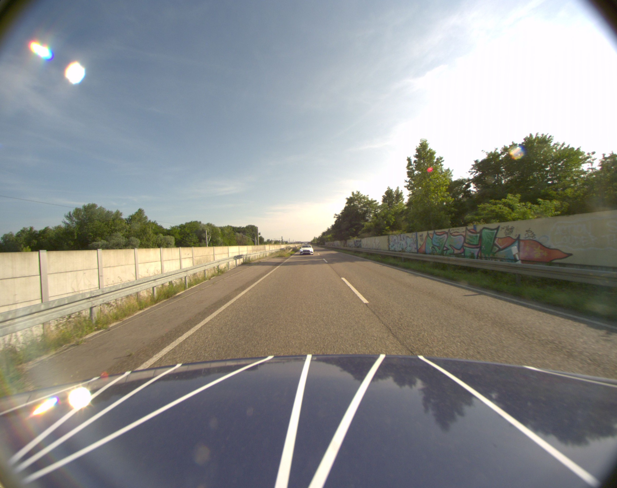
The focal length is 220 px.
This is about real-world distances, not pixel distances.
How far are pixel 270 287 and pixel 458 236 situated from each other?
10.9 meters

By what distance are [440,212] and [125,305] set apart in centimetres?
2668

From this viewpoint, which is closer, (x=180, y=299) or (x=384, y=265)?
(x=180, y=299)

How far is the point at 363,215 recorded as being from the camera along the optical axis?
48.6 m

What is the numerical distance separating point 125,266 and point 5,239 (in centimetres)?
11807

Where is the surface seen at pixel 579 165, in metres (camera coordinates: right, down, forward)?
(28.21, -8.39, 22.62)

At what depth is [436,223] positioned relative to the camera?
2287 cm

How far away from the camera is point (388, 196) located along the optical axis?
53.8 m

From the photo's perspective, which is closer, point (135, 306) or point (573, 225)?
point (135, 306)

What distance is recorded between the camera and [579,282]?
16.2ft

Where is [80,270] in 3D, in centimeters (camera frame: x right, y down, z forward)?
(-1142, 118, 1079)

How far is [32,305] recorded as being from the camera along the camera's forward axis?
889 centimetres

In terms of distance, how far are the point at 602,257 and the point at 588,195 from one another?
2007cm

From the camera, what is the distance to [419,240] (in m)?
16.6

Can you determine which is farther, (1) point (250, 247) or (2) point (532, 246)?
(1) point (250, 247)

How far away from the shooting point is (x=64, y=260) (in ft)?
33.2

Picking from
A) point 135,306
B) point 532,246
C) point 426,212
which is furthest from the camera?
point 426,212

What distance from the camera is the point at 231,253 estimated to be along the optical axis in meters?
32.9

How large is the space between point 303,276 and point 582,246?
9.95m

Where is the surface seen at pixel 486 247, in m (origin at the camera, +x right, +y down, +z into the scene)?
(8.45, 0.07, 10.33)

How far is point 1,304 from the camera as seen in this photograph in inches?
318

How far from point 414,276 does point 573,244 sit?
195 inches

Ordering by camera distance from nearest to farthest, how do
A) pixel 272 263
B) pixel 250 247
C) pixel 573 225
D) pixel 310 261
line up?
1. pixel 573 225
2. pixel 272 263
3. pixel 310 261
4. pixel 250 247
